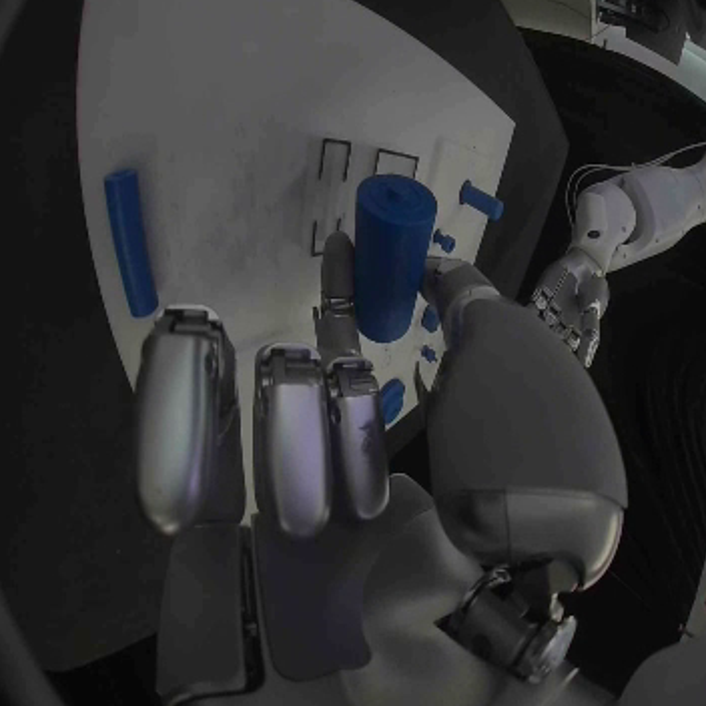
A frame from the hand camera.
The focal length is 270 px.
depth reading for the spot at pixel (554, 291): 31 centimeters
direct distance the spot at pixel (235, 301)–the spot at pixel (349, 87): 12 centimeters
the spot at pixel (384, 85) ↔ the spot at pixel (436, 99) distance: 6 centimeters
